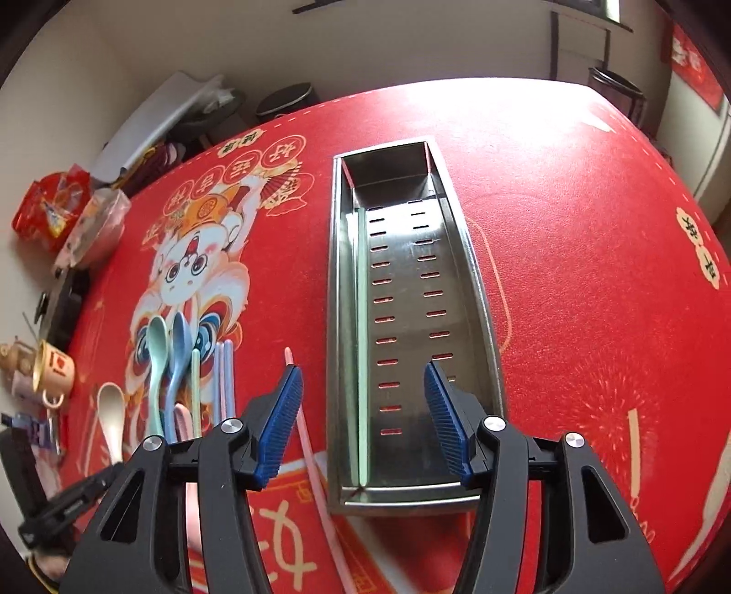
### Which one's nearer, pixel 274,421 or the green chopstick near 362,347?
Pixel 274,421 is closer.

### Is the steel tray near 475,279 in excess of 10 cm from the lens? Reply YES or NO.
YES.

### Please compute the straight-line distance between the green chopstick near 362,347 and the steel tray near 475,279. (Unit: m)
Approximately 0.089 m.

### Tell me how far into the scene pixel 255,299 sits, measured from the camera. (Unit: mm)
247 mm or so.

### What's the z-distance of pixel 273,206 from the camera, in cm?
29.9 cm or so.

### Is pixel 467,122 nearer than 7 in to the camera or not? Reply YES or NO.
NO.

